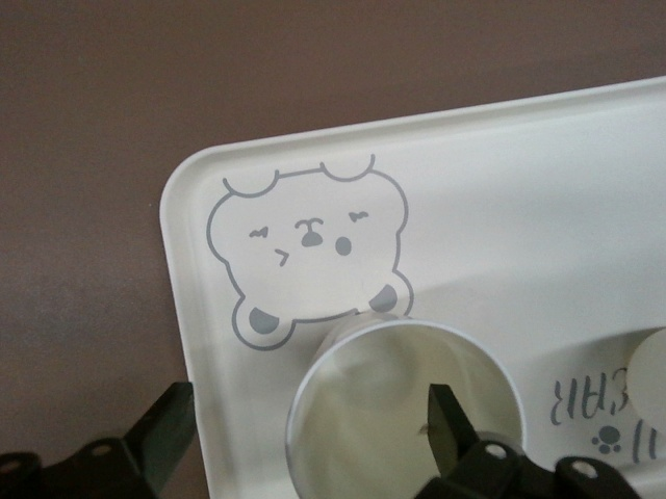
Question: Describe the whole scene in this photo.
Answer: A white tray with a gray cartoon animal face printed on it lies on a brown surface. A pale, open round container sits on the tray, and part of another round white object shows at the right edge. Black gripper fingers reach in from the bottom, and there is a paw print and some upside-down lettering at the lower right.

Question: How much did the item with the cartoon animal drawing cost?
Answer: Can't tell from the photo.

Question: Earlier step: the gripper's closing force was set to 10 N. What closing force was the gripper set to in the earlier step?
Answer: The gripper's closing force was set to 10 N.

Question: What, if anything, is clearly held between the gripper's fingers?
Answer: Nothing is clearly held.

Question: camera to pixel <481, 26> distance pls
No need to be exact.
Answer: About 215 millimetres

Question: is the camera less than 150 millimetres away from the tray at <520, 208>
Yes or no?
Answer: No

